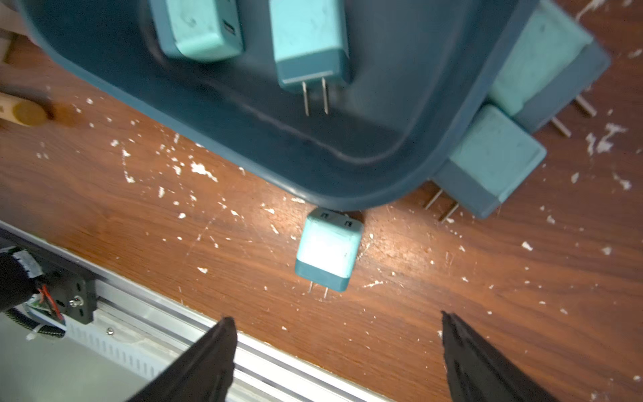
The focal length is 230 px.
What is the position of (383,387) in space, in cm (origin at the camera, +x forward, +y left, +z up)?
(20.3, -5.2, -15.6)

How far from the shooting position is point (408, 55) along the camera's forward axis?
136 mm

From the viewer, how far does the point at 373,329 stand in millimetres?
192

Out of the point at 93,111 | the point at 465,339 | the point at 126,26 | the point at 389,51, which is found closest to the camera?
the point at 465,339

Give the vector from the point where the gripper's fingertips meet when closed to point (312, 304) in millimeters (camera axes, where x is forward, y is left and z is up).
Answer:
(107, 17, -34)

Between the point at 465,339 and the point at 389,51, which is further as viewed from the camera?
the point at 389,51

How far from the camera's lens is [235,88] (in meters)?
0.17

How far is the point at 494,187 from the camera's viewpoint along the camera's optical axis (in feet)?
0.39

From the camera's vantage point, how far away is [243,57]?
0.525 ft

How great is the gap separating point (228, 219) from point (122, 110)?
133 millimetres

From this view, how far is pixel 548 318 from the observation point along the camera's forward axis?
15.6cm

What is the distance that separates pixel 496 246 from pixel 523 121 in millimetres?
80

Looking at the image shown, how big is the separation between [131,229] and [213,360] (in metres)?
0.23

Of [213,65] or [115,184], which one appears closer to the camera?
[213,65]

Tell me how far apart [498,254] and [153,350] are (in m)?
0.38

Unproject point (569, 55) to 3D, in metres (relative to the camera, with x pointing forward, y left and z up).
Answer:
(0.100, -0.108, 0.061)

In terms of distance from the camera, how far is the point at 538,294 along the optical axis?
0.505 feet

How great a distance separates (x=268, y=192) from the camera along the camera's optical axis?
7.29 inches

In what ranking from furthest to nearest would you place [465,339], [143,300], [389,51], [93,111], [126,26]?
[143,300] > [93,111] > [126,26] > [389,51] > [465,339]

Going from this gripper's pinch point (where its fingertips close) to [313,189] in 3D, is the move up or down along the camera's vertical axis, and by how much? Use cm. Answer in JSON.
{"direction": "up", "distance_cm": 5.6}

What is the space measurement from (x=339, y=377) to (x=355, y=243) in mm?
145

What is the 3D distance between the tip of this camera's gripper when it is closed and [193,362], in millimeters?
53

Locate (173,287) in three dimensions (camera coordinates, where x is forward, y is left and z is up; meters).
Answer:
(0.240, 0.163, -0.085)

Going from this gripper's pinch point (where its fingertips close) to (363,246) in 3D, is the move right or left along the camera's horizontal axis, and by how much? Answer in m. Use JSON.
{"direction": "right", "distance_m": 0.024}

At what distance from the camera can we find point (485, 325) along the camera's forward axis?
0.550 ft

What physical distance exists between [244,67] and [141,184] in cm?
15.2

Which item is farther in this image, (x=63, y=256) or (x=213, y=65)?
(x=63, y=256)
